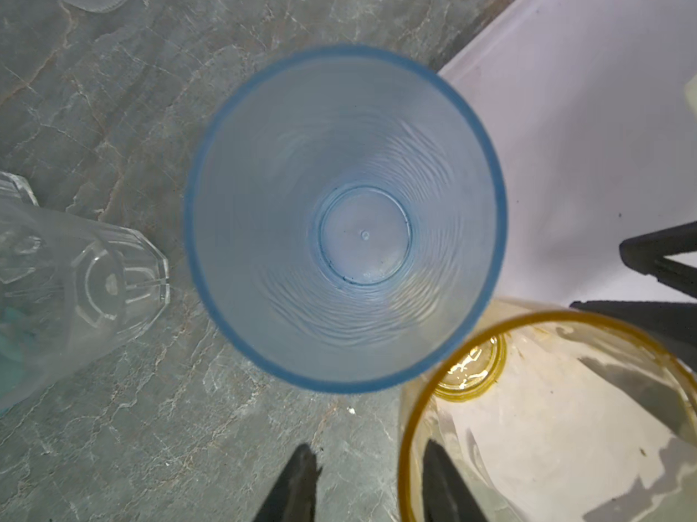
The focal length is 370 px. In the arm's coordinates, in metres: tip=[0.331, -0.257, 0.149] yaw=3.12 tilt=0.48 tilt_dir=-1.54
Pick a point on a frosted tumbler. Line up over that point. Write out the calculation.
Frosted tumbler: at (347, 206)
Going straight down, the gripper lands at: (373, 338)
Error right in the image ~ -0.017 m
Error up in the image ~ 0.078 m
Image right, in the arm's axes = (cos(yaw), sin(yaw)) = (cos(3.12), sin(3.12)) = (-1.000, 0.022)
Image up, in the arm's axes = (-sin(yaw), cos(yaw)) = (-0.022, -1.000)
Move = error right * image right + error up * image up = -0.017 * (-1.000, 0.022) + 0.078 * (-0.022, -1.000) = (0.015, -0.078) m
Target = tip + move = (0.331, -0.257) + (0.015, -0.078) = (0.346, -0.335) m
Length of the move = sqrt(0.015**2 + (-0.078)**2) = 0.079 m
Lined up before the move (within 0.02 m)? 0.079 >= 0.02, so no
